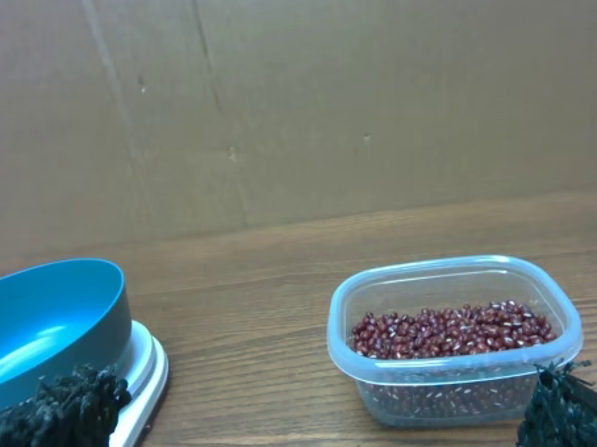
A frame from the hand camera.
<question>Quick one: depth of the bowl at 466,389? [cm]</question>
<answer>around 25.7 cm</answer>
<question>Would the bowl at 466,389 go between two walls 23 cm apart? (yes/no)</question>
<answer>yes</answer>
